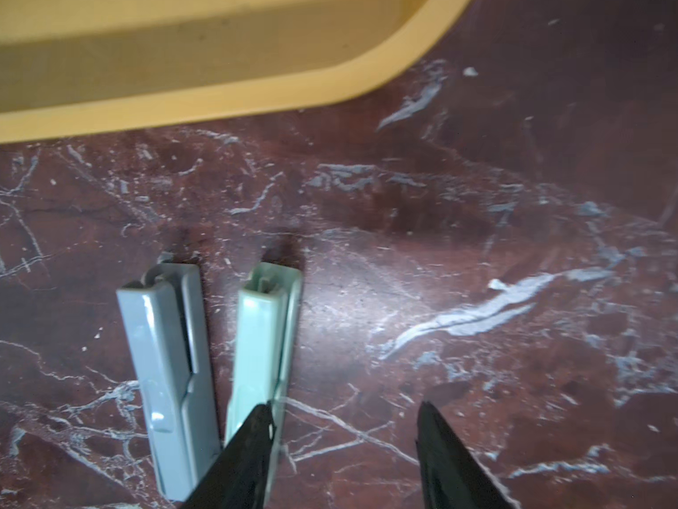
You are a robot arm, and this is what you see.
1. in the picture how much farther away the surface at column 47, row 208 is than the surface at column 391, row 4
5.2 centimeters
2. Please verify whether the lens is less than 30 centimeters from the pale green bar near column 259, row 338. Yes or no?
yes
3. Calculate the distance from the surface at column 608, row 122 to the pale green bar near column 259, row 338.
18.9 centimeters
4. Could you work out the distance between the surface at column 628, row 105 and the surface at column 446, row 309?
12.2 centimeters
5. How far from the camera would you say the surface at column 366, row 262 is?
16.7 centimeters
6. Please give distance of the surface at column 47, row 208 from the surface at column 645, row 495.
40.1 centimeters
